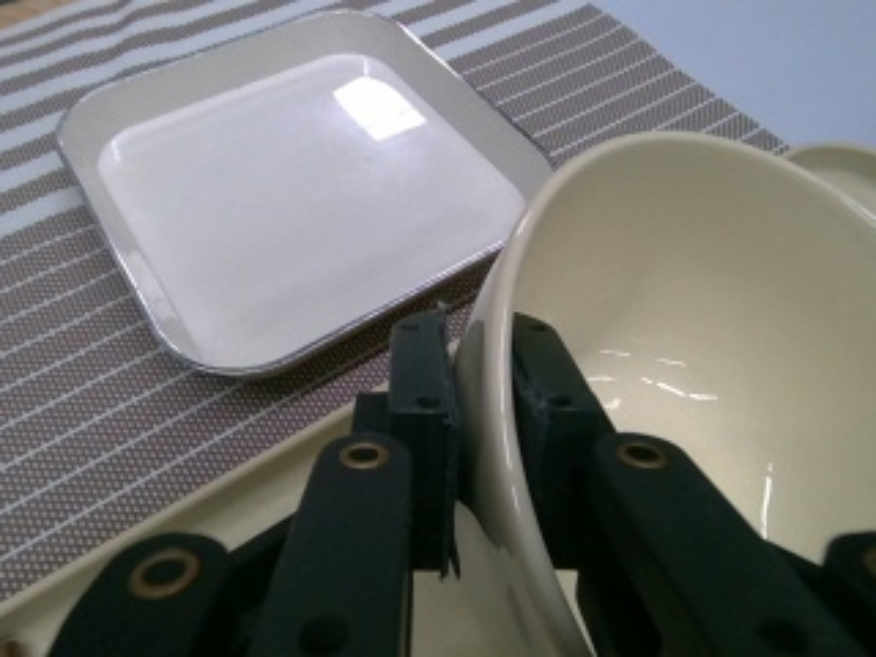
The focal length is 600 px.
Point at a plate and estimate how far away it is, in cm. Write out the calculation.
Location: (299, 192)
Edge pixels: (122, 267), (467, 82)
Span in the image = √((467 - 122)² + (267 - 82)²) = 391 px
True span ≈ 15.3 cm
Depth = focal length · true span / span in the image = 600 · 15.3 / 391 = 23.5 cm
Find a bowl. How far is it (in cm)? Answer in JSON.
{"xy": [732, 411], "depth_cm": 14.4}
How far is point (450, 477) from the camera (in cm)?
7.5
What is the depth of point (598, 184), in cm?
10.6
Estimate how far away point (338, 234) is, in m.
0.219
